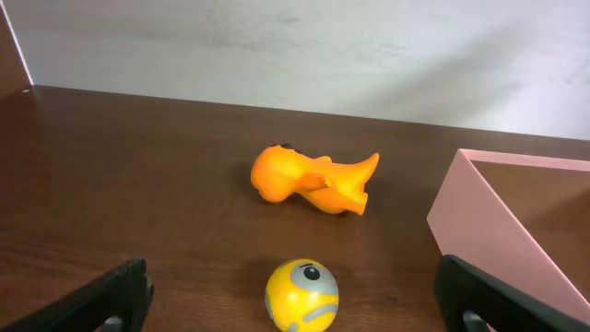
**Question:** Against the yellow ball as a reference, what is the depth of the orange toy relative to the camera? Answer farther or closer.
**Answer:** farther

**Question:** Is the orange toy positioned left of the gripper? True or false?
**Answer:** false

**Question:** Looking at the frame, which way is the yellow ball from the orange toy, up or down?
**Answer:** down

